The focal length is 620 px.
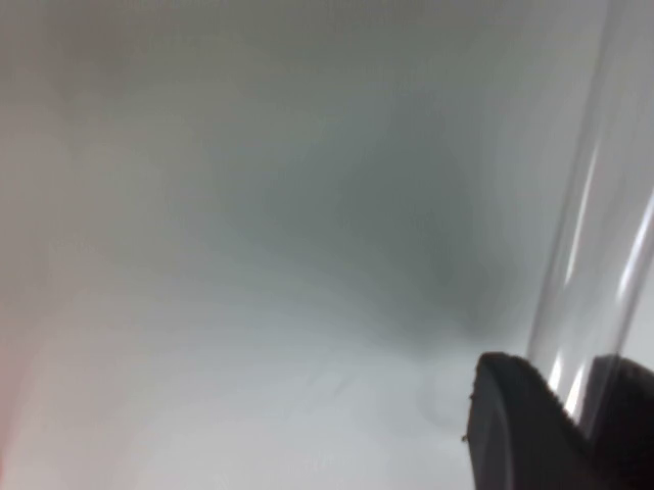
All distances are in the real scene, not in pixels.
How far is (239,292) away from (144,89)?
0.045 metres

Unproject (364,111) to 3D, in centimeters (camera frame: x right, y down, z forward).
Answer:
(0.9, -2.7, 12.0)

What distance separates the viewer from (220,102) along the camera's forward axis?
4.70 inches

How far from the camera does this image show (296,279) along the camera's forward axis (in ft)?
0.434

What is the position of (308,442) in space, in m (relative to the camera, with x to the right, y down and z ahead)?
(-0.003, 0.044, 0.145)

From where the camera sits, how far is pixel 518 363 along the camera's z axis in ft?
0.358

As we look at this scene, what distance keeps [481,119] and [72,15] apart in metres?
0.079

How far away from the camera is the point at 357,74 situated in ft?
0.387

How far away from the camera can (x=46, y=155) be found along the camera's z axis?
11.6cm

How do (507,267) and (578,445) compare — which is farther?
(507,267)

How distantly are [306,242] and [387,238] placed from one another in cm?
1.8

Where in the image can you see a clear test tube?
(603, 203)

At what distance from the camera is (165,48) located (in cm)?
11.5

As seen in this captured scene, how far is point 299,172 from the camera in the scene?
125 mm

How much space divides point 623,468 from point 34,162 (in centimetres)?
11.6

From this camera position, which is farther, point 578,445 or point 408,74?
point 408,74

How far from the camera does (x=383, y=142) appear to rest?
12.3 cm
